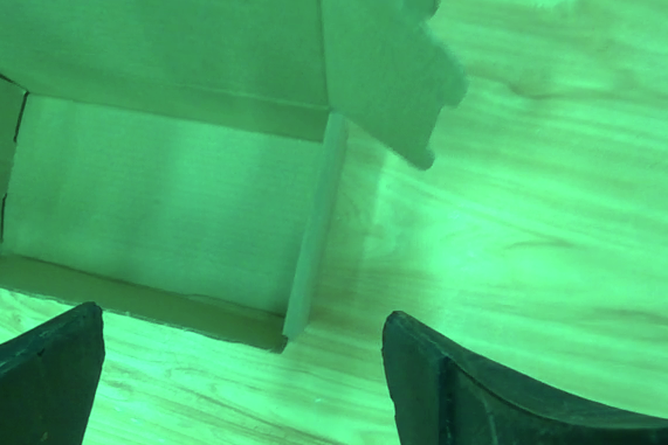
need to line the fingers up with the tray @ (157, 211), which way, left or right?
I'm going with left.
